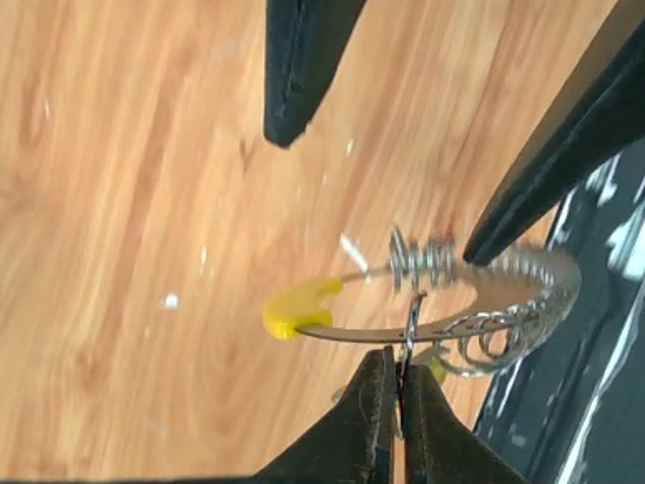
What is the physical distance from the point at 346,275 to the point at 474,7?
0.605 feet

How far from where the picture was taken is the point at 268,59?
0.114 meters

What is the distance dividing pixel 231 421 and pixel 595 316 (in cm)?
25.9

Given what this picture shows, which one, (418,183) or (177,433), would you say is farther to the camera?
(177,433)

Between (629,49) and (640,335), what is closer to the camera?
(629,49)

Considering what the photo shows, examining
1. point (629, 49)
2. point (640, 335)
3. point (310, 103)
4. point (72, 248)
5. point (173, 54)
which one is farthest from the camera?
point (72, 248)

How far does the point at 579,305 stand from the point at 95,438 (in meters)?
0.360

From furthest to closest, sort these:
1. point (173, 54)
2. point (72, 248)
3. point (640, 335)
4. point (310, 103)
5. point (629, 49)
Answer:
1. point (72, 248)
2. point (173, 54)
3. point (640, 335)
4. point (310, 103)
5. point (629, 49)

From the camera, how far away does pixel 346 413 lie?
0.341 feet

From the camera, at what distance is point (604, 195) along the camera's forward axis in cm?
38.5

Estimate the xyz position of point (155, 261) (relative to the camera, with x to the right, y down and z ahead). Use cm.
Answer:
(-11.5, 1.5, 47.0)

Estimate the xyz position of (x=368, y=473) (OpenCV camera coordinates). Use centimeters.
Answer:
(0.6, 2.9, 7.9)

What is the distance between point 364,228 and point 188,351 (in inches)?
6.09

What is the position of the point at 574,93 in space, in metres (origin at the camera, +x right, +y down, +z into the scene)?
(0.040, -0.024, 0.102)

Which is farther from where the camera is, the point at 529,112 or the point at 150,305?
the point at 150,305

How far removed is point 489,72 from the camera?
39.9 cm

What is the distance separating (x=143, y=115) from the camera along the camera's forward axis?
46.5 centimetres

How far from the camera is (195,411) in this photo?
18.49 inches

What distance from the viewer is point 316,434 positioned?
95 mm

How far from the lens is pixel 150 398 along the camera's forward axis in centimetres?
47.9

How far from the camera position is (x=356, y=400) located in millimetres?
111

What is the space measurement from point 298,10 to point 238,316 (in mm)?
367
